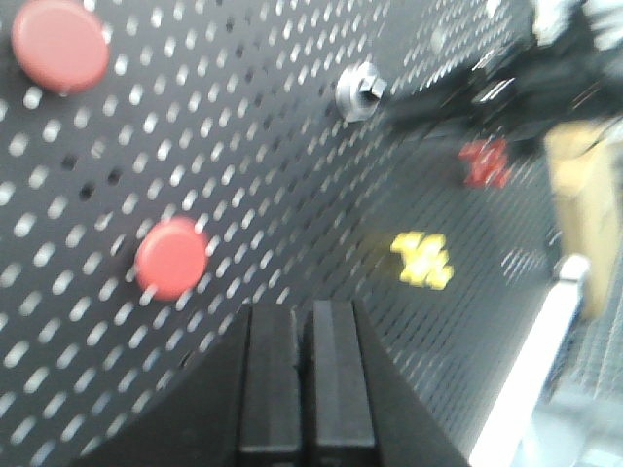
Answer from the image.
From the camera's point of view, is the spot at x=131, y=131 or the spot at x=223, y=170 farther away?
spot at x=223, y=170
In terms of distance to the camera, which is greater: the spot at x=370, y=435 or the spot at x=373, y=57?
spot at x=373, y=57
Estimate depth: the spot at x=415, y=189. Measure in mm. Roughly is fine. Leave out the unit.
459
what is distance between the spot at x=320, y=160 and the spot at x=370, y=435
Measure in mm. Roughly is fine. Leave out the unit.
301
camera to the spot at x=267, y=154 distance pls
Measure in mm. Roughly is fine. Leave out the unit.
318
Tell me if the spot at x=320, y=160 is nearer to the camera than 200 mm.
no
